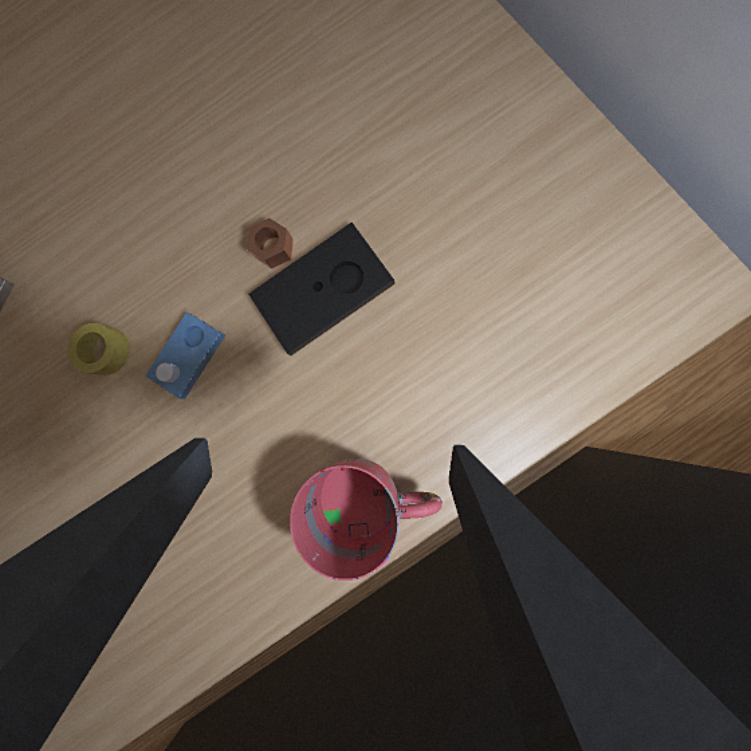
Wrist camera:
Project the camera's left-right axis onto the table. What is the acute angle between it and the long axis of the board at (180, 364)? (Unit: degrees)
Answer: 59°
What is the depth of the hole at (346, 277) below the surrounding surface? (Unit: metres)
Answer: 0.009 metres
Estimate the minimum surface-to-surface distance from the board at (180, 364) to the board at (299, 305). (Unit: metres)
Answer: 0.044 metres
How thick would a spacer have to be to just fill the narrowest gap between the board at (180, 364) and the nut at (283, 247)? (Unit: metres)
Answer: 0.083 metres
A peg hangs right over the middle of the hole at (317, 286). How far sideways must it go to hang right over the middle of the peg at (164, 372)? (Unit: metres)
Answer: 0.170 metres
